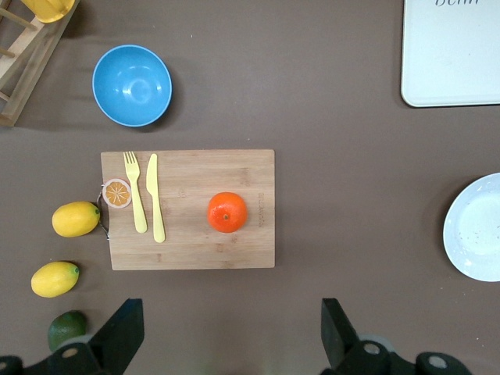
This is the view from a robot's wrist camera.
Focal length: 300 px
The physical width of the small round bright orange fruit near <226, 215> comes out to 7 cm.
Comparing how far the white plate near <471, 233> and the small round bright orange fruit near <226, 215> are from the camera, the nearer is the small round bright orange fruit.
